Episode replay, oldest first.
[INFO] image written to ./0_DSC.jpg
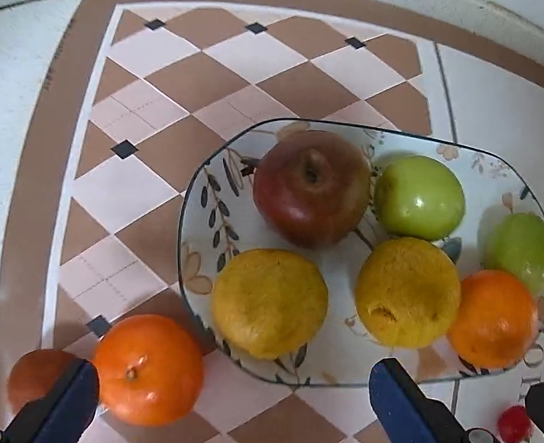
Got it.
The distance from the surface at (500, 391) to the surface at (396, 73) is eleven inches.
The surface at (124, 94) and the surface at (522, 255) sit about twelve inches from each other.
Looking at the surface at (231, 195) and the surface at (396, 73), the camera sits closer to the surface at (231, 195).
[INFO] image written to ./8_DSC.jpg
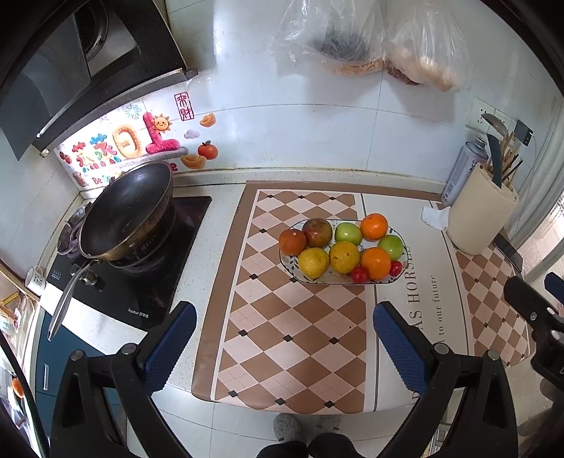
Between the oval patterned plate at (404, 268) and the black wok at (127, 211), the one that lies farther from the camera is the black wok.
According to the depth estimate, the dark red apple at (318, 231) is seventeen inches from the camera.
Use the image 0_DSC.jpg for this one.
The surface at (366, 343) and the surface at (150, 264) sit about six inches from each other.
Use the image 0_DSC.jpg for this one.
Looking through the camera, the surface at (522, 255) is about eight inches away.
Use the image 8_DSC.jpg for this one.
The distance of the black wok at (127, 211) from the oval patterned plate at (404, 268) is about twenty-eight inches.
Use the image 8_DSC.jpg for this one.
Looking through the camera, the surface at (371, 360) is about thirteen inches away.
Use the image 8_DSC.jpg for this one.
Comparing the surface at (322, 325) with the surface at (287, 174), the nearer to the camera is the surface at (322, 325).
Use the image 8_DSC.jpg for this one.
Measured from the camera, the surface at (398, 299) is fifteen inches away.
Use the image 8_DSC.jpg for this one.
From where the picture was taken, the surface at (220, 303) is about sixteen inches away.
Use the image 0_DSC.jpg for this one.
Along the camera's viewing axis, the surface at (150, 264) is nine inches out.
